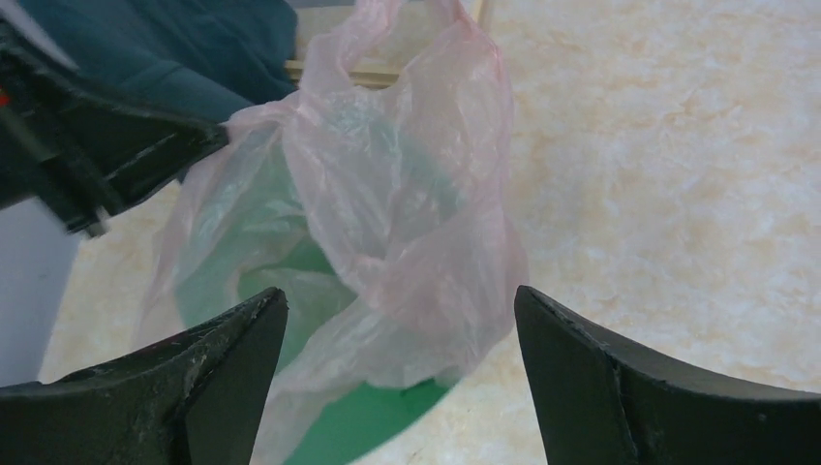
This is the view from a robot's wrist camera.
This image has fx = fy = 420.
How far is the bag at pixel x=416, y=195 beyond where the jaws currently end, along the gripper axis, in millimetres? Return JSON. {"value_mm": 88}
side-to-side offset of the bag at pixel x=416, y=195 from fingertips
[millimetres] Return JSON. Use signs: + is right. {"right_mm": 7}
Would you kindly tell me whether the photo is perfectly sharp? No, it is somewhat blurry.
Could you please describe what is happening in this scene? A black gripper is reaching in from the left and appears to be holding a crumpled, translucent plastic bag with something green in or behind it. The bag is above a pale, mottled surface, with dark blue fabric in the upper left. Two black fingers also show at the bottom edge of the photo.
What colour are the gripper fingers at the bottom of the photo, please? The gripper fingers at the bottom are black.
